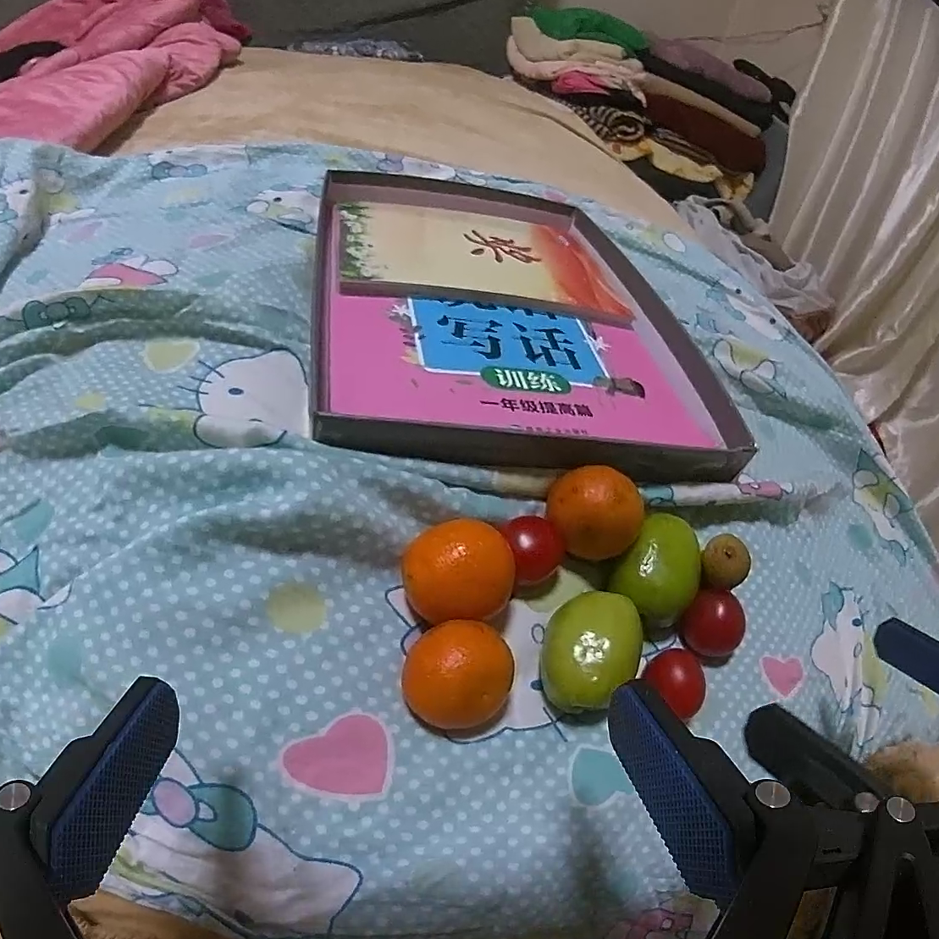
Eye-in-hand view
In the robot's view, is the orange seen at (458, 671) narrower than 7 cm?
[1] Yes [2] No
1
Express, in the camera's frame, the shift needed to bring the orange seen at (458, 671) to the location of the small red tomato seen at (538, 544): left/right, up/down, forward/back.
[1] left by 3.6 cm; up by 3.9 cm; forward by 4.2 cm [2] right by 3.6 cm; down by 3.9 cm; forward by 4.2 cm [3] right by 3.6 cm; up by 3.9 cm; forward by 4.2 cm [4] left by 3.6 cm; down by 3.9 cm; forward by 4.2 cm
3
